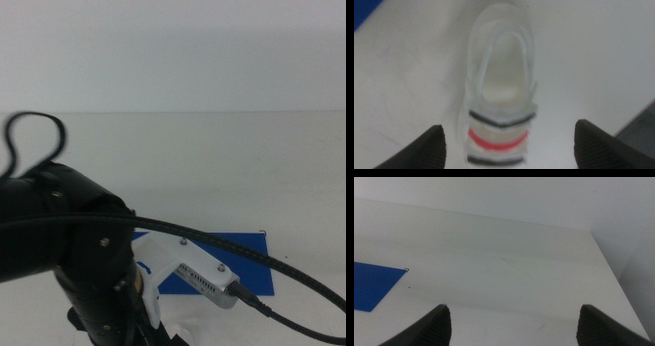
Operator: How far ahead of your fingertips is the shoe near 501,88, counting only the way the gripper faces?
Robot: About 1.3 inches
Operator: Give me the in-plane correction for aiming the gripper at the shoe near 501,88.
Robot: Left: 0.3 inches, then up: 0.6 inches
